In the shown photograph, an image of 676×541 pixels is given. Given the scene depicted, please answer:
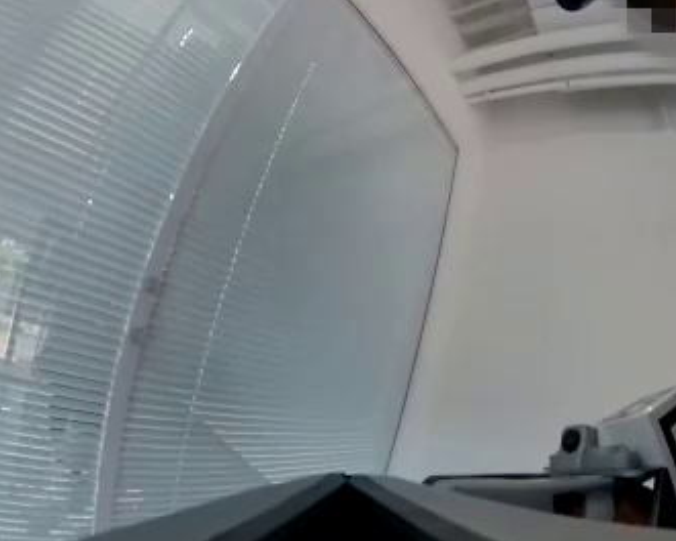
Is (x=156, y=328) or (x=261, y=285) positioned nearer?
(x=156, y=328)

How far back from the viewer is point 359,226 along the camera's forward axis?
41.21 inches

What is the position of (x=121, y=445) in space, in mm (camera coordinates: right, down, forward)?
(-448, 343, 494)

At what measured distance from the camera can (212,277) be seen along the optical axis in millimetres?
681

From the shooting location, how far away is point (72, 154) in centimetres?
47.7

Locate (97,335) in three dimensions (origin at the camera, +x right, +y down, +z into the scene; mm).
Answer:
(-463, 110, 500)

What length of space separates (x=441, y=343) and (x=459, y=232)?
59.0 centimetres

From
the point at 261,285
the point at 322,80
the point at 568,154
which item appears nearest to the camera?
the point at 261,285

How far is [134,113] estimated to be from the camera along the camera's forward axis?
0.56 metres

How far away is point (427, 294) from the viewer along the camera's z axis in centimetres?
135.9

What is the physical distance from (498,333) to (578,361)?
1.258ft

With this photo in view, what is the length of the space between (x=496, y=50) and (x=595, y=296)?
1357 mm

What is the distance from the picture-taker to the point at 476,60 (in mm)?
1508

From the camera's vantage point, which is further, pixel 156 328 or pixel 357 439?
pixel 357 439

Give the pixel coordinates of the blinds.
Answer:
(35, 269)

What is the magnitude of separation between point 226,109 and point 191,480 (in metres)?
0.89

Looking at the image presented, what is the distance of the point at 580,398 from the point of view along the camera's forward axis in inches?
39.77

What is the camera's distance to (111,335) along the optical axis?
518 mm
